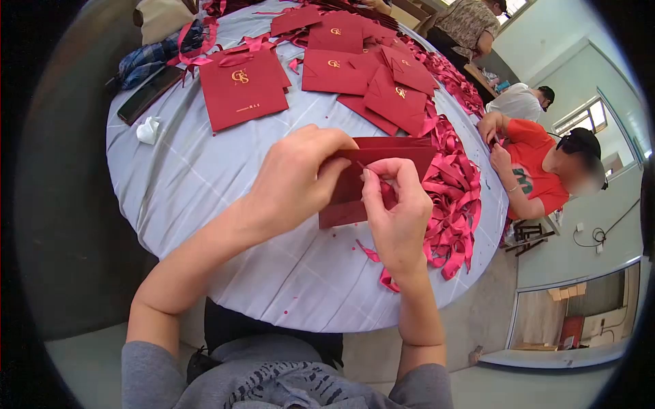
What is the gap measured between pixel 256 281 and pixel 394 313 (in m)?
0.218

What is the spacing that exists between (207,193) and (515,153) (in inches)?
38.88

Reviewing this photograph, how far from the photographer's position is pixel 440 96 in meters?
0.582

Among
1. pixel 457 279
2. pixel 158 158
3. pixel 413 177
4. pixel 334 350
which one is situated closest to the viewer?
pixel 413 177

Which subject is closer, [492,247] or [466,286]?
[466,286]

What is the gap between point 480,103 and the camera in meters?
0.673

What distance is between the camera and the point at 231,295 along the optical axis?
0.234 meters

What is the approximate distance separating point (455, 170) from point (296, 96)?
35.3 centimetres

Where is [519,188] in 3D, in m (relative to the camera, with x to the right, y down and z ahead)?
(0.654, -0.069, 0.539)

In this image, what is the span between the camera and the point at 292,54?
0.405 meters

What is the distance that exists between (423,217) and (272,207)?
131 millimetres

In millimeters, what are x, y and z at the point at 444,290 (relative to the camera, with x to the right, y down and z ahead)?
(213, 163, 353)

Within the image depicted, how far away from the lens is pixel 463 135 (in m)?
0.555

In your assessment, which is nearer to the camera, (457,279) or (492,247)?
(457,279)

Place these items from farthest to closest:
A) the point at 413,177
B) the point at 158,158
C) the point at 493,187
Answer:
the point at 493,187 → the point at 158,158 → the point at 413,177

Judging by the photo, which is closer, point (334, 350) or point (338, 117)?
point (338, 117)

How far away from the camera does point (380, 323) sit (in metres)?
0.288

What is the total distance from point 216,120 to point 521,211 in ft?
3.189

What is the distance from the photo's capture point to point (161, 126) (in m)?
0.246

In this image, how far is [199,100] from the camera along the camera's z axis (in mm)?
289

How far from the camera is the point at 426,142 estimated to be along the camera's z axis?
0.725ft

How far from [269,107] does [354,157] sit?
21.1 centimetres

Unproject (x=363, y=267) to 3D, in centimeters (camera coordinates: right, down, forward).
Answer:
(4.1, 9.0, 30.9)
